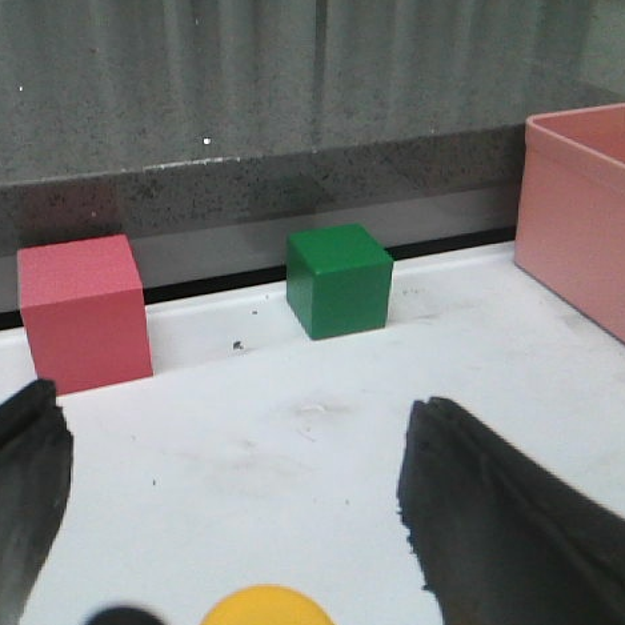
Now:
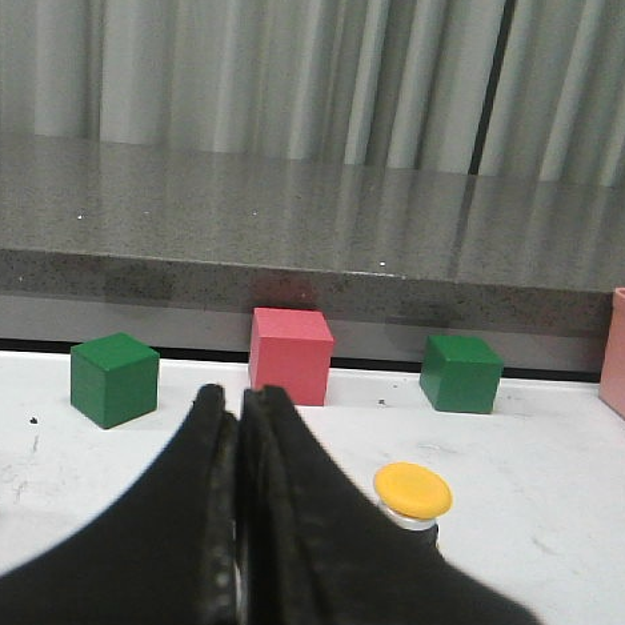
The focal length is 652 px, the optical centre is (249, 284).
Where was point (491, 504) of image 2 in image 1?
hidden
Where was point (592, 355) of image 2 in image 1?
[503, 204]
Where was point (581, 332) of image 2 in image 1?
[487, 182]
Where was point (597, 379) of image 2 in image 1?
[512, 236]
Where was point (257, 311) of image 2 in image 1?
[22, 255]
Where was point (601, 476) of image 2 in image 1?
[543, 396]
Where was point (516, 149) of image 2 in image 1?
out of view
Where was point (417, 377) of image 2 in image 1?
[283, 291]
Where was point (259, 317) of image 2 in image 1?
[24, 268]
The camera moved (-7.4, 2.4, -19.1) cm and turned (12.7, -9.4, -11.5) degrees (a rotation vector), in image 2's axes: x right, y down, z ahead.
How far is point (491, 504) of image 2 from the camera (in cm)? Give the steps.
In image 1: hidden, so can't triangulate
Estimated depth ≈ 43.7 cm
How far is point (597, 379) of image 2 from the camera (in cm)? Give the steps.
In image 1: (512, 236)
Lens distortion: small
Without the rotation = (512, 236) rotated by (-12.7, 9.4, 11.5) degrees = (642, 454)
Disparity in y = 454 − 379 = 75 px
Pixels from centre = 454 − 284 = 170 px
Depth = (focal length × move down − pixels from centre × move ahead) ÷ disparity = (652 × 2.4 − 170 × (-19.1)) ÷ 75 = (1564.8 − (-3247)) ÷ 75 = 4811.8 ÷ 75 = 64.2 cm
